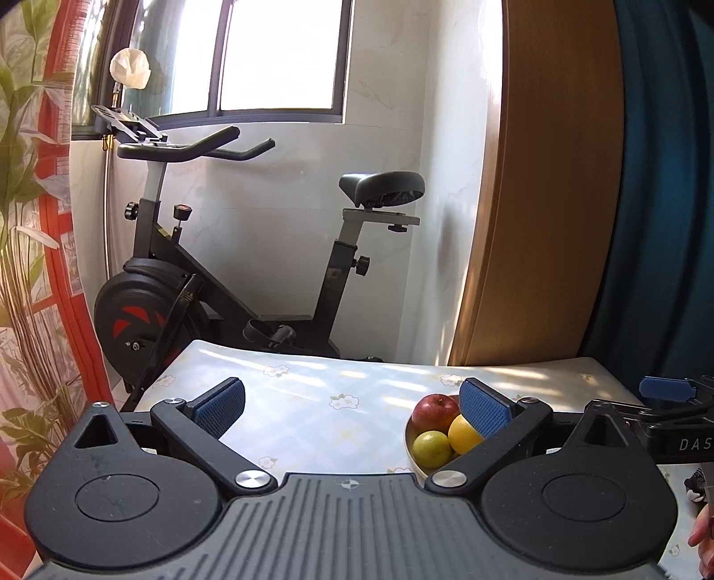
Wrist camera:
Is it the red apple seen at <434, 411> or the table seen at <313, 402> that's farther from the camera?
The table.

Determine whether the spot at pixel <424, 208> is positioned at a distance of less than 100 in from the camera. True or false?
True.

is the spot at pixel <605, 330> more distant from the lens than the green citrus seen at <432, 449>
True or false?
True.

What's the additional depth of the spot at pixel <327, 222> compared with the spot at pixel <554, 144>? (in inches)
25.9 in.

Of the spot at pixel <433, 460> and the spot at pixel <111, 234>, which one is farther from the camera?
The spot at pixel <111, 234>.

Along the viewing direction, how far away is the spot at pixel <189, 459>? (in inches)
2.7 in.

